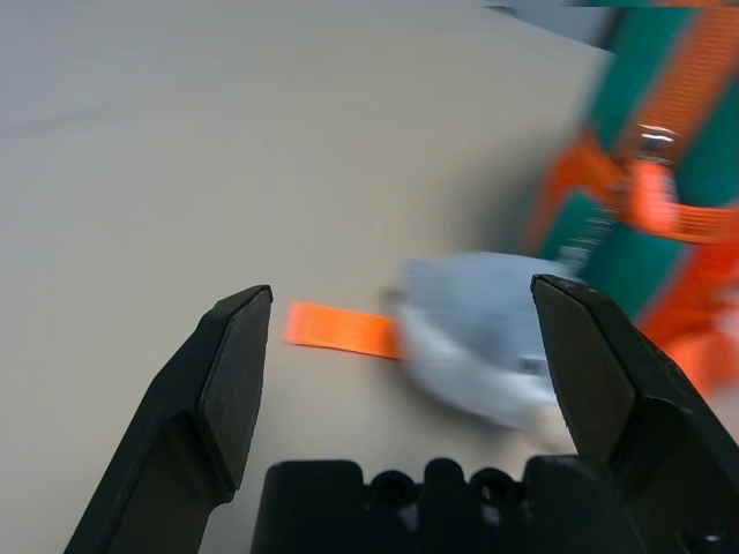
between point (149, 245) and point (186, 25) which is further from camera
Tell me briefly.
Checking point (149, 245) against point (186, 25), the farther from the camera turns out to be point (186, 25).
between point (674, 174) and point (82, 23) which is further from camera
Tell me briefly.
Checking point (674, 174) against point (82, 23), the farther from the camera turns out to be point (82, 23).
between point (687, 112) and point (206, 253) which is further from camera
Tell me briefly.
Checking point (687, 112) against point (206, 253), the farther from the camera turns out to be point (206, 253).
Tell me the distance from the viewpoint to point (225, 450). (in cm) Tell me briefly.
Relative to the camera, point (225, 450) sits at a depth of 8.8 cm.
